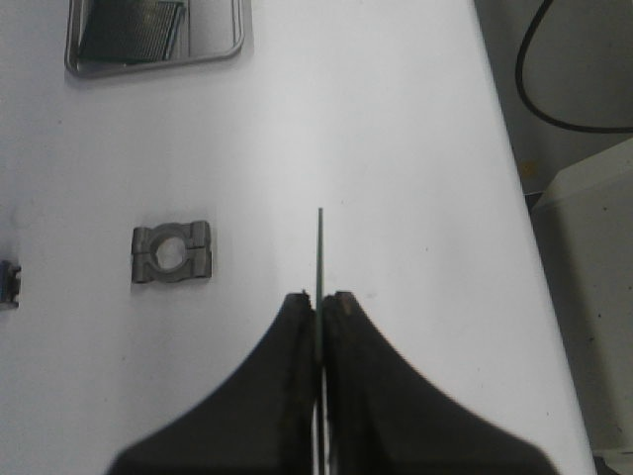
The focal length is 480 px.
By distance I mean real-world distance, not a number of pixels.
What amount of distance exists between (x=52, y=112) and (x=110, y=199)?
0.313 feet

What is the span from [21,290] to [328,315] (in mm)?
314

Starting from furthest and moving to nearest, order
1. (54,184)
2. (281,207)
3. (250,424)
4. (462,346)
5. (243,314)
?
1. (54,184)
2. (281,207)
3. (243,314)
4. (462,346)
5. (250,424)

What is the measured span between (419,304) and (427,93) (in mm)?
155

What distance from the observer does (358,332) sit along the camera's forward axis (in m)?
0.098

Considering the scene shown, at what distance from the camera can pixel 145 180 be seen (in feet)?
1.185

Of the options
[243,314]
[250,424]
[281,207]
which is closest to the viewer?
[250,424]

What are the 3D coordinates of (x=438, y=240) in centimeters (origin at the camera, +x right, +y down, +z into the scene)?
(8.1, 1.7, 32.4)

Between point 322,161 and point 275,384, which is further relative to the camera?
point 322,161

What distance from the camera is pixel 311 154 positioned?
13.94 inches

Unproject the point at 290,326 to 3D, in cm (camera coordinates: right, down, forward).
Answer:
(-0.6, 2.4, 10.4)

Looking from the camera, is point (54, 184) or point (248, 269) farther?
point (54, 184)

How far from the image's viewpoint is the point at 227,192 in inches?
13.85

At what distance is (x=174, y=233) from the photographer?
33.5 centimetres

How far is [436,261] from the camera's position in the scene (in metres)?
0.320

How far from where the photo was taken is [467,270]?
0.316 metres

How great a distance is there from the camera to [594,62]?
1089 mm

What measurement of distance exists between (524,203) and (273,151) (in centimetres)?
17.9

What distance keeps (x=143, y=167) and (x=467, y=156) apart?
0.236 meters

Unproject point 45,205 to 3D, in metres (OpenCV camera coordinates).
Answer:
(-0.202, -0.008, 0.363)

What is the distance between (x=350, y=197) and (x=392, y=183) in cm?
3.1

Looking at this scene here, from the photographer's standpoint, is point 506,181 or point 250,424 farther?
point 506,181

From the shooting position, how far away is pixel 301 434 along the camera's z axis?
0.242ft
